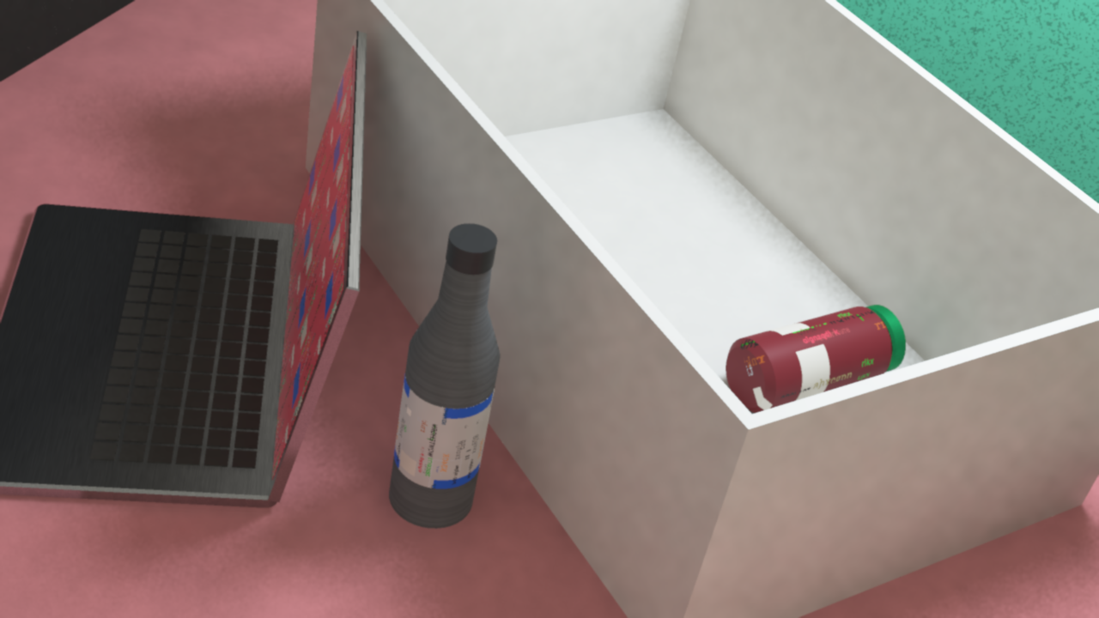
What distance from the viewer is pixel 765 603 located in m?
0.973

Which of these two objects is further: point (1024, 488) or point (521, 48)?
point (521, 48)

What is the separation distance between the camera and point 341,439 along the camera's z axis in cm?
107.3

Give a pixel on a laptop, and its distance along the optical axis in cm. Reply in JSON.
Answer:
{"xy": [180, 338], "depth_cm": 111.1}

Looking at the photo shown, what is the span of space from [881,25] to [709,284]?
62.3cm

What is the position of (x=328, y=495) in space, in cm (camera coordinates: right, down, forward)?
(-15.5, 13.1, 102.8)

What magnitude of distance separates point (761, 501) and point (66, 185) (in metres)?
0.691

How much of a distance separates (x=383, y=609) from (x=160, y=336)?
0.296 meters

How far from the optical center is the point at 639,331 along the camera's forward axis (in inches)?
35.42

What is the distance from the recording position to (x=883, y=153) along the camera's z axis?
49.01 inches

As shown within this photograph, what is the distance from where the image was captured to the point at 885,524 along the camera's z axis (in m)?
0.991

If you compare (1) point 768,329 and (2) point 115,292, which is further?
(1) point 768,329

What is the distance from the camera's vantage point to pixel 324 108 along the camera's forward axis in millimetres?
1262

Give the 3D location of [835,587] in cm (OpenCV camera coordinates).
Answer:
(19.8, 19.2, 101.3)

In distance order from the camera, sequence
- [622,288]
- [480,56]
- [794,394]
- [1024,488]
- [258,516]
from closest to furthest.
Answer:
[622,288] < [258,516] < [1024,488] < [794,394] < [480,56]

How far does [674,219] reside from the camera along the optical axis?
135.8 centimetres

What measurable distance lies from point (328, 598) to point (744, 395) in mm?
377

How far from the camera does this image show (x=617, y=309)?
916 millimetres
